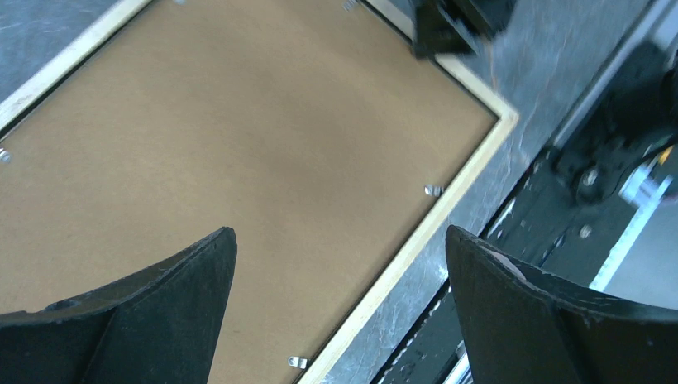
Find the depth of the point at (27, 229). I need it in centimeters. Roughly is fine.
About 29 cm from the camera.
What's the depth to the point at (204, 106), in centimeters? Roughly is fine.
Around 32 cm.
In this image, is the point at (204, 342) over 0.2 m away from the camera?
No
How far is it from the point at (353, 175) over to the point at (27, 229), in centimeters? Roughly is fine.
Around 27 cm.
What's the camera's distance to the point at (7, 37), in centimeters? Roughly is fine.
Maybe 31 cm.
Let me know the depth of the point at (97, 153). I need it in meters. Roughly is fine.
0.30 m from the camera.
